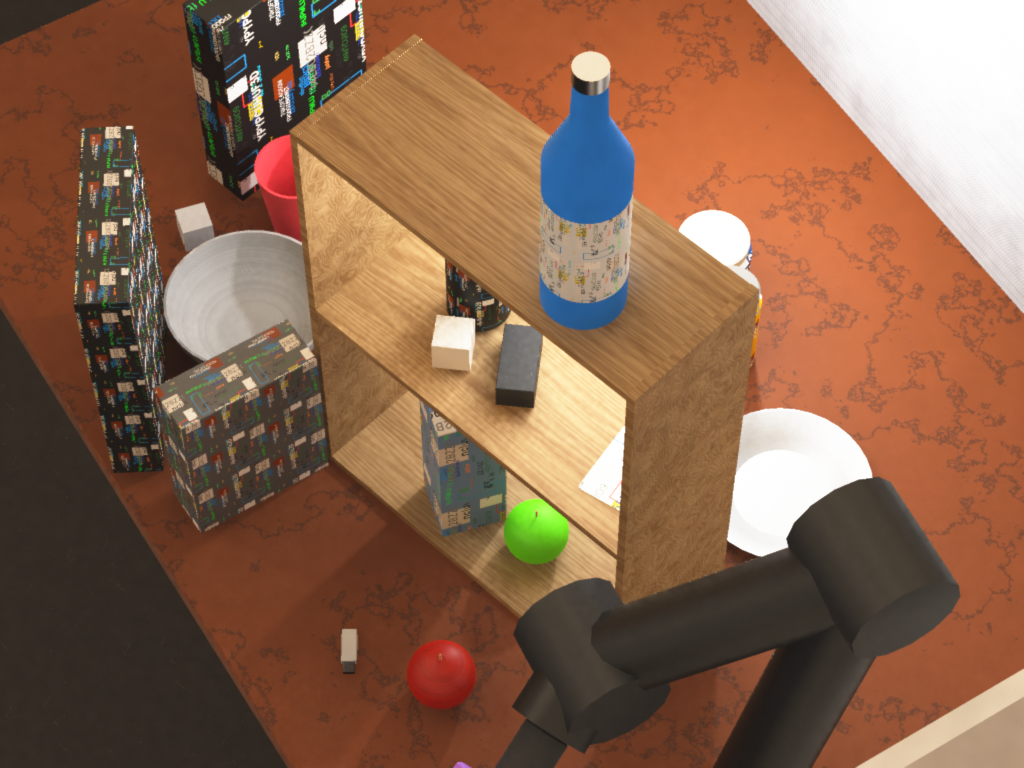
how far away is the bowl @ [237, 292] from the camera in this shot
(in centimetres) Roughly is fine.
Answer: 299
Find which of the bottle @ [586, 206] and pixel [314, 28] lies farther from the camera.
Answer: pixel [314, 28]
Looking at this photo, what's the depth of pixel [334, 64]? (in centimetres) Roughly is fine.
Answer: 303
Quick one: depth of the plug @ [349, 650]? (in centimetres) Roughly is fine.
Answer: 274
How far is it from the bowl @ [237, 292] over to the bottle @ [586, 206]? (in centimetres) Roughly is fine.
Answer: 91
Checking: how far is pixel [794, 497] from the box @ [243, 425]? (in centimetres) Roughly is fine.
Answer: 59
